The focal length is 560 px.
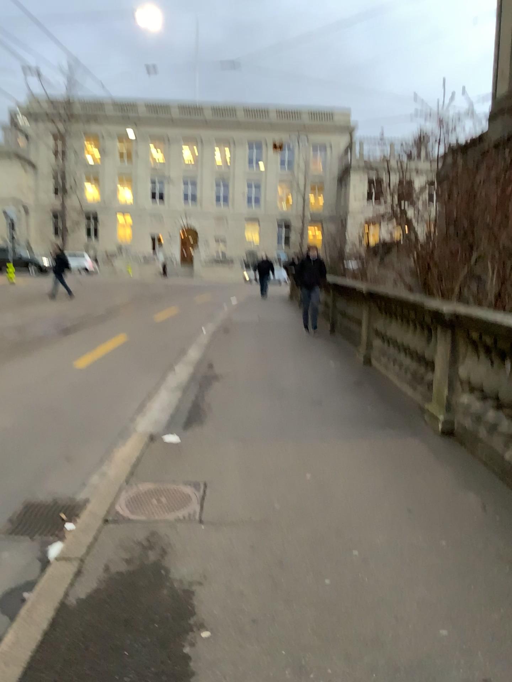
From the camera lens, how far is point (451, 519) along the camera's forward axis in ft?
10.6

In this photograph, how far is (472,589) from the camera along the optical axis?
8.40 feet

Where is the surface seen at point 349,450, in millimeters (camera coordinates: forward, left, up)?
(4398, -736, -911)

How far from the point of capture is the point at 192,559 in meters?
2.78

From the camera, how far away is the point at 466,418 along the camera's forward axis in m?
4.53

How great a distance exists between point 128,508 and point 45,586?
33.1 inches

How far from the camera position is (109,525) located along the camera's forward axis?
3.14m

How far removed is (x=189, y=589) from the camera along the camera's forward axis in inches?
99.6

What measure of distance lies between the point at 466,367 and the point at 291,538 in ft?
7.75

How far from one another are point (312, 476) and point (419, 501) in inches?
28.7

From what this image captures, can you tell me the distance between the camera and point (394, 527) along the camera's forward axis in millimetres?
3129

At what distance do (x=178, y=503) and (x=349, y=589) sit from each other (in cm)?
123

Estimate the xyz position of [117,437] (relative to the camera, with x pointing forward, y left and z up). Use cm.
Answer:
(498, 121, -91)

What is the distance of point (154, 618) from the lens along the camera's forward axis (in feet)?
7.60

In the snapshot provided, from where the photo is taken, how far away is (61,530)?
3.24m

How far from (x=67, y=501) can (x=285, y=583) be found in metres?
1.79

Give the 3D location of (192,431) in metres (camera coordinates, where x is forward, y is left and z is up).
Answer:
(4.83, 0.54, -0.84)
